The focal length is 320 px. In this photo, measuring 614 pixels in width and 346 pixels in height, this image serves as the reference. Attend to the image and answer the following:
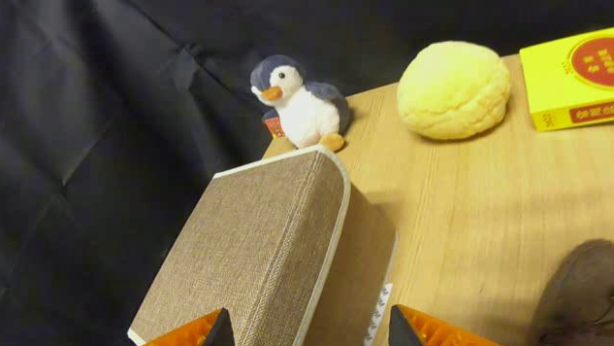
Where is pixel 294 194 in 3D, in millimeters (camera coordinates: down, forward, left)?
(21, 273, 11)

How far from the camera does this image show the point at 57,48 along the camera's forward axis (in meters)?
0.709

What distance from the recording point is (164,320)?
26.0cm

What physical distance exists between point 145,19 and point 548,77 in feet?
3.649

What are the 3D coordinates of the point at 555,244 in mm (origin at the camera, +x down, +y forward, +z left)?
(81, 244, -253)

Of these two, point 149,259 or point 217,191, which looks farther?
point 149,259

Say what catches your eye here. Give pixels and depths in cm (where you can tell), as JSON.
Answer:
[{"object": "yellow round cushion", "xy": [453, 89], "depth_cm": 36.3}, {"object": "wooden table", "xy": [503, 210], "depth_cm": 31.4}, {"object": "plush penguin", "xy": [301, 103], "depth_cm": 57.2}, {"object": "yellow book", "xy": [605, 76]}, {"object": "beige fabric storage box", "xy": [271, 268], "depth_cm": 22.8}]

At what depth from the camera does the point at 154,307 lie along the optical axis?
286 mm

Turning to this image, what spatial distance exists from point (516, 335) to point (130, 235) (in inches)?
37.44

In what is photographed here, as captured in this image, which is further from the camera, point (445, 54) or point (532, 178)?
point (445, 54)

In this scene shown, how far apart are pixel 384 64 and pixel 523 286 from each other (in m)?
0.641

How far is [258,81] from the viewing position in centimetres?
55.7

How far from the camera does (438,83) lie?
37.2 centimetres

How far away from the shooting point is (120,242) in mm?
801

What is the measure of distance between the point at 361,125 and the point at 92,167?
75.7 centimetres

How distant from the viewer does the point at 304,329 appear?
0.224m

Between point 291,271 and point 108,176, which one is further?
point 108,176

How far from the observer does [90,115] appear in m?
0.792
